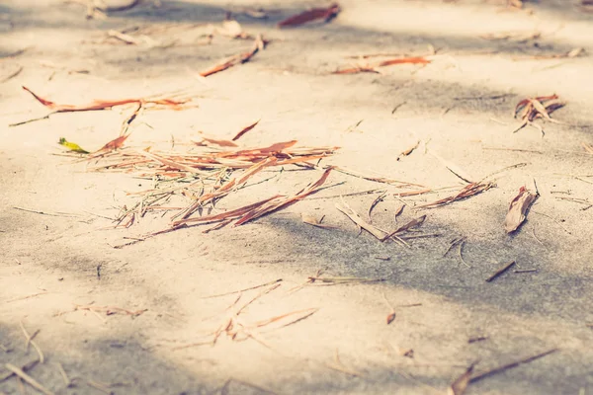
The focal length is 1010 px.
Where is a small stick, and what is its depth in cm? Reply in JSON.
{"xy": [509, 365], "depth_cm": 76.3}
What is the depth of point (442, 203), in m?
0.928
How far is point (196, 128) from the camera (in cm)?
107.5
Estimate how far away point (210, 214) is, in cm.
92.4
